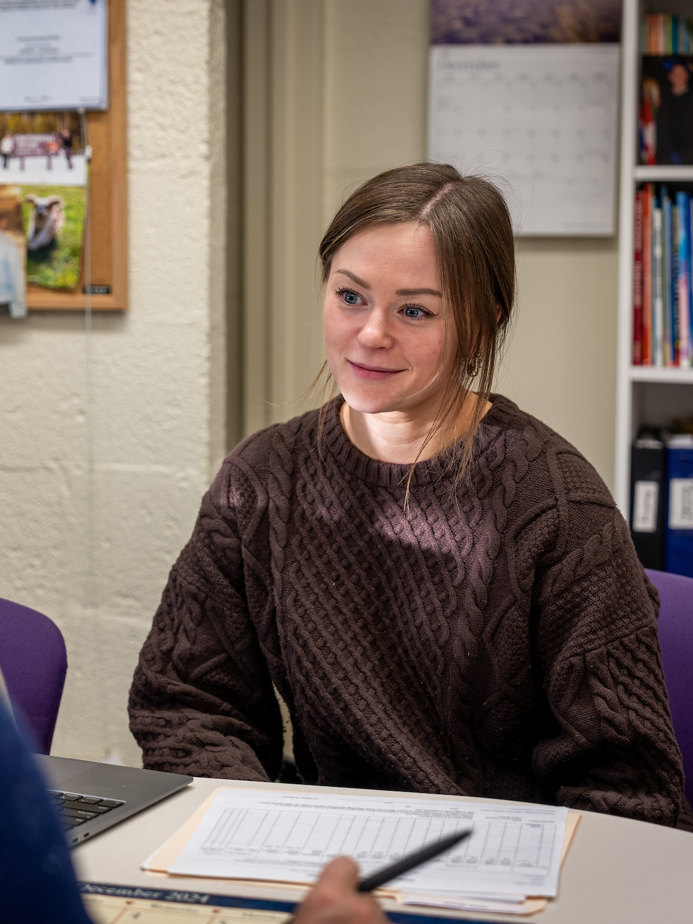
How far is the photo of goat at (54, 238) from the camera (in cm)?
209.0
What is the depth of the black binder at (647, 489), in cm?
219.9
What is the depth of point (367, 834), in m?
1.00
